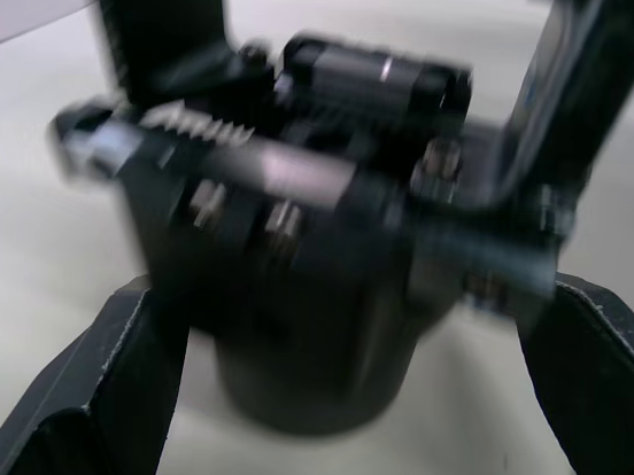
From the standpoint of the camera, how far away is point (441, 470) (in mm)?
86

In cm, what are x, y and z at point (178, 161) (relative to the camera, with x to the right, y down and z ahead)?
(-2.1, -1.1, 6.8)

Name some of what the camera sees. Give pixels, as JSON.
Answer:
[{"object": "pale table", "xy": [29, 251]}]

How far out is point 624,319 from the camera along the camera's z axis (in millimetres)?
66

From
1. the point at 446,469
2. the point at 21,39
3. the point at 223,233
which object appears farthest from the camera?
the point at 21,39

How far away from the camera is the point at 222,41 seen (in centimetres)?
9.1

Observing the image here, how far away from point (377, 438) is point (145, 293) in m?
0.056

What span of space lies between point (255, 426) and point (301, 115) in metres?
0.065

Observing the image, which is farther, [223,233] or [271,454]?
[271,454]

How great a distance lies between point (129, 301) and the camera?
0.074 m

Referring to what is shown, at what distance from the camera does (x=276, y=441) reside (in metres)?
0.093

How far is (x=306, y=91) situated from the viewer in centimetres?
8.5

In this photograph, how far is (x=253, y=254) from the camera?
0.203 ft

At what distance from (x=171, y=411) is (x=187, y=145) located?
0.151 feet

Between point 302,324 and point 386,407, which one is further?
point 386,407

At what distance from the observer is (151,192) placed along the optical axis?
0.067 meters

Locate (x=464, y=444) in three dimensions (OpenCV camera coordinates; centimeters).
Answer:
(3.0, 4.2, 8.9)
